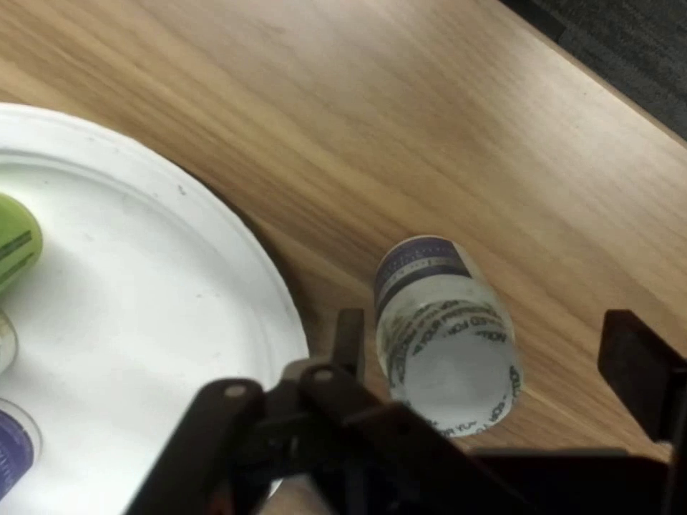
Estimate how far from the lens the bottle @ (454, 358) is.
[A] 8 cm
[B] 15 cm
B
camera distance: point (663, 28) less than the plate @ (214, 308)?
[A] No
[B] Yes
A
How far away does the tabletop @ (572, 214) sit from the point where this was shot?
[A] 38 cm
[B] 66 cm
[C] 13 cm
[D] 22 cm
D
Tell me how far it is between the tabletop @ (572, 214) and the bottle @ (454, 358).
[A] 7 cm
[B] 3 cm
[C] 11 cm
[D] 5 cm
C
